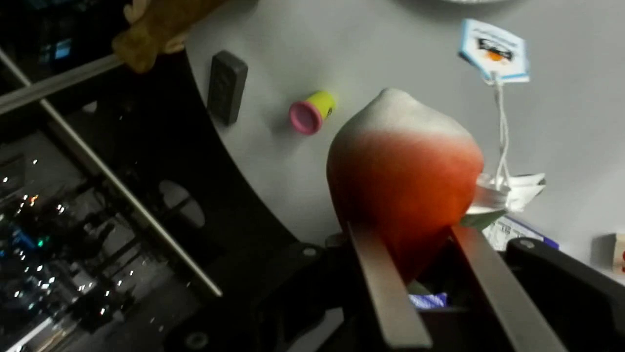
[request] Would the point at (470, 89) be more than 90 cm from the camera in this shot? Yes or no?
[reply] No
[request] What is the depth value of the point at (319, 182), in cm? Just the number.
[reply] 67.0
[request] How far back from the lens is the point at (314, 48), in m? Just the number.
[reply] 0.497
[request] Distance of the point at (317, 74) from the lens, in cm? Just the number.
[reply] 52.2
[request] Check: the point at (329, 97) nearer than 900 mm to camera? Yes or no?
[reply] Yes
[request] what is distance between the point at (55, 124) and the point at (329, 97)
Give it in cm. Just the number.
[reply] 127.3
